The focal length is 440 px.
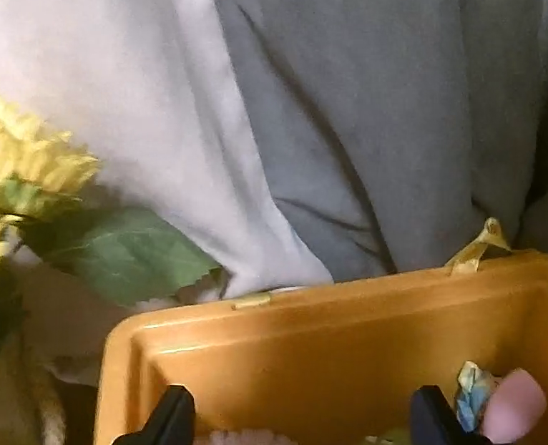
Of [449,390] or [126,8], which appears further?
[449,390]

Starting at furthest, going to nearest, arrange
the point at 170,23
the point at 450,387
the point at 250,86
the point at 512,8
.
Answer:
1. the point at 250,86
2. the point at 450,387
3. the point at 170,23
4. the point at 512,8

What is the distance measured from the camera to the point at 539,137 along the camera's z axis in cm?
27.9

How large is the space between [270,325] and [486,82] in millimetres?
190

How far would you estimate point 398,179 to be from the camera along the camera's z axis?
0.874 ft

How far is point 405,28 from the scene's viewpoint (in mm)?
207

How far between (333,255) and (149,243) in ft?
0.55

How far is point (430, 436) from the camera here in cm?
8.9

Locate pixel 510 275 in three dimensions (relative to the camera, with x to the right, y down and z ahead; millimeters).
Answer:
(151, 30, 251)

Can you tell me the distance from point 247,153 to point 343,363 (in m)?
0.17

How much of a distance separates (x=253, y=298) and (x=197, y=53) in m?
0.17

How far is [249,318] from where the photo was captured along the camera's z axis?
22.5 centimetres

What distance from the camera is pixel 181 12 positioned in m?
0.26

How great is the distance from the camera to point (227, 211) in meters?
0.29

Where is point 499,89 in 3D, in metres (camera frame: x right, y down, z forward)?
(0.135, -0.085, 0.236)

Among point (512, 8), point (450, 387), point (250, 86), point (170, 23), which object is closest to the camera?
point (512, 8)

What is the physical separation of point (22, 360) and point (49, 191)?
0.286 ft

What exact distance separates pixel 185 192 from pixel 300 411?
0.15 meters

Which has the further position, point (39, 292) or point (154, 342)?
point (39, 292)

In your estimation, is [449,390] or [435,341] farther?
[449,390]

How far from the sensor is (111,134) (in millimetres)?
242

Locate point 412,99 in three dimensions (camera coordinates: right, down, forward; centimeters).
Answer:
(7.6, -7.1, 23.3)

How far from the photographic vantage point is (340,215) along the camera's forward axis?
336mm
